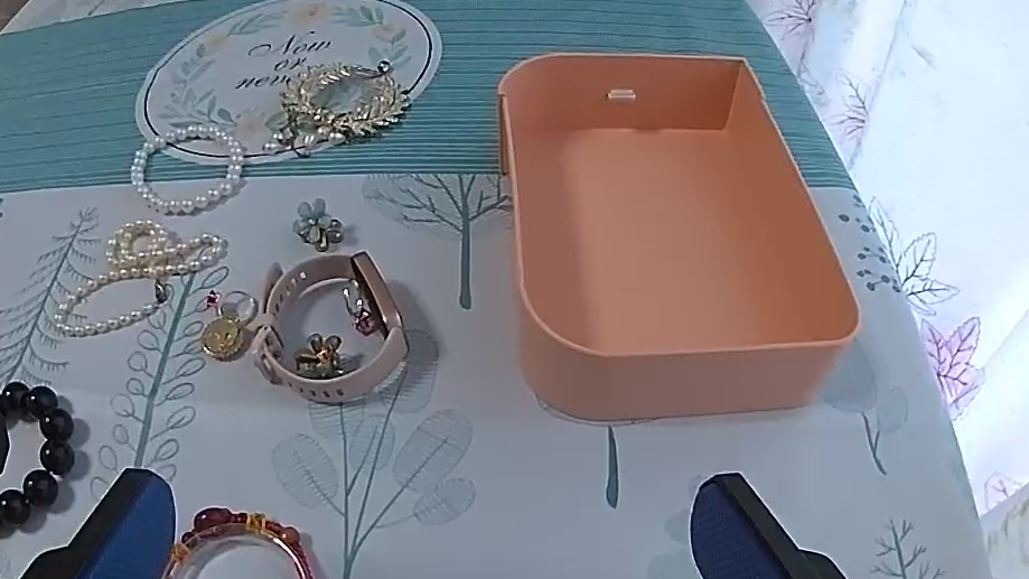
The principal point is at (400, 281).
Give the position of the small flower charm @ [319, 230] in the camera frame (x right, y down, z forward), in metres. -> (-0.052, -0.033, 0.315)
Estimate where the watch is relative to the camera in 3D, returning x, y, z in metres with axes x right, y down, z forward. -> (-0.026, -0.002, 0.274)
